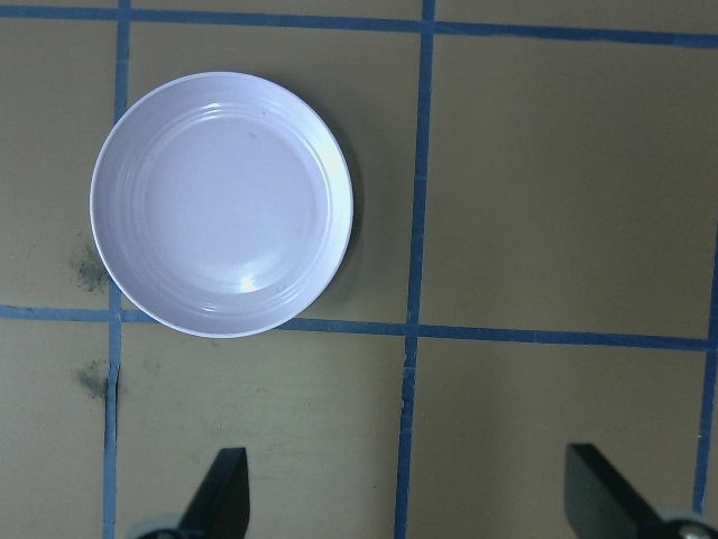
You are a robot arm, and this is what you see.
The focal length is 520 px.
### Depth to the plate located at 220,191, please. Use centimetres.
40.7 cm

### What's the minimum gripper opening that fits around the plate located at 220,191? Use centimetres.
19.6 cm

